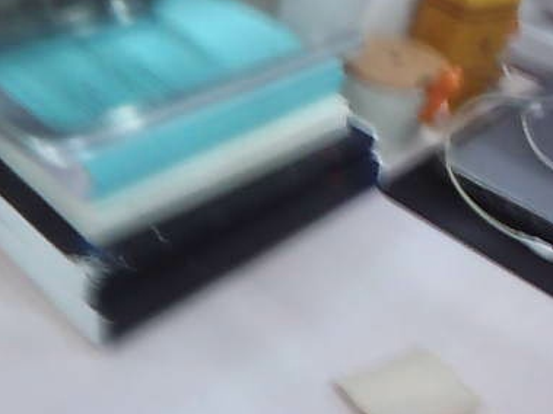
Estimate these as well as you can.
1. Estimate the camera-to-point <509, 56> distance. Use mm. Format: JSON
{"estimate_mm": 790}
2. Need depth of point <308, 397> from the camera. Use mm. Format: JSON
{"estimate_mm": 379}
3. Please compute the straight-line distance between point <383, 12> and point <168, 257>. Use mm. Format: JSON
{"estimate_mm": 332}
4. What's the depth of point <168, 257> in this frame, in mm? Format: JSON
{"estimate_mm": 402}
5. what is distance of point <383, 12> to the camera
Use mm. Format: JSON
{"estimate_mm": 606}
